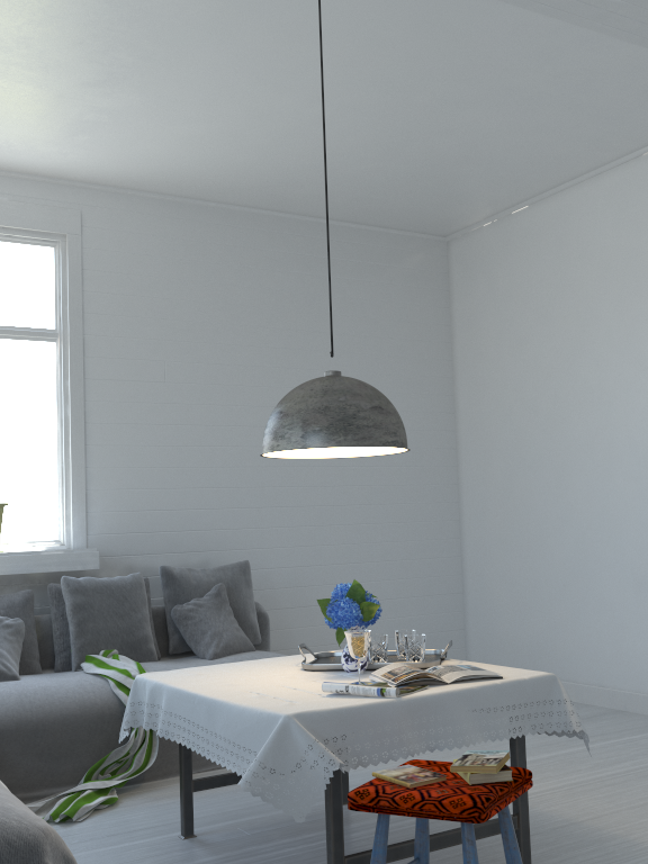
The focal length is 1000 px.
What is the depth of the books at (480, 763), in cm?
288.1
